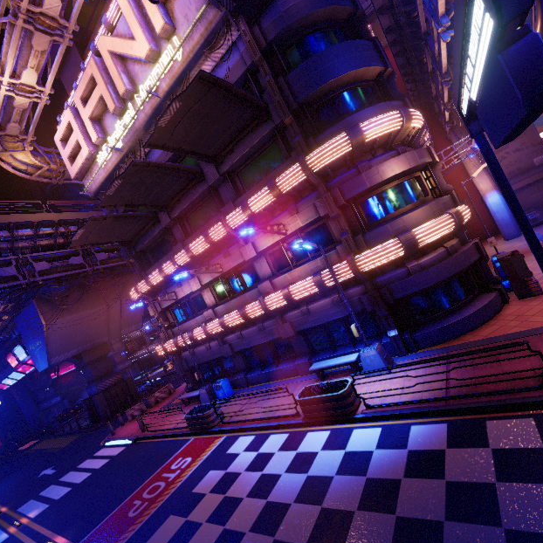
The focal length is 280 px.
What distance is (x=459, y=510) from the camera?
5.17 meters

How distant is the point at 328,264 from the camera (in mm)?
11846

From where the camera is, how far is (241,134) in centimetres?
1368

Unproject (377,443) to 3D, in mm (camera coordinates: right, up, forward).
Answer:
(3019, -4876, 7855)

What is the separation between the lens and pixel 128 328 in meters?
33.9

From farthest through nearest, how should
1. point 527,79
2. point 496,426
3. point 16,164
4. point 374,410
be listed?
point 16,164, point 374,410, point 496,426, point 527,79

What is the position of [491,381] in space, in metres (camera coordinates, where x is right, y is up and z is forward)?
(6.25, -3.12, 7.85)

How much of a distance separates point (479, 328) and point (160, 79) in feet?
62.3

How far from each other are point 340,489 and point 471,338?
759cm

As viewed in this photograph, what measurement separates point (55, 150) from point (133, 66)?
17.5 m

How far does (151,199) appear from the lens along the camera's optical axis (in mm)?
16349

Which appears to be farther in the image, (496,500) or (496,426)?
(496,426)

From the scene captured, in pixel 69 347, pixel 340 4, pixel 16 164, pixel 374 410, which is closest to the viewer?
pixel 374 410

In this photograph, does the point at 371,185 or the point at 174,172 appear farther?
the point at 174,172

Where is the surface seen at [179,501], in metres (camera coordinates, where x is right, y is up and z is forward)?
(-3.16, -7.91, 9.55)

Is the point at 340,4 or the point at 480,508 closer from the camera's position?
the point at 480,508

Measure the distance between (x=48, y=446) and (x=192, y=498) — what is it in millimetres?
32074

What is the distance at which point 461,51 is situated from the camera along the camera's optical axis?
4063 mm

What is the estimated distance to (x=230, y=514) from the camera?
7.82 m

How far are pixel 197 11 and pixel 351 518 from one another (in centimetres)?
1890

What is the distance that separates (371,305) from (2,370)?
52.9 m

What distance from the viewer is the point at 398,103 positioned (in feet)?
40.1

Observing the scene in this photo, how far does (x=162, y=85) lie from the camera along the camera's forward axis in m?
14.6
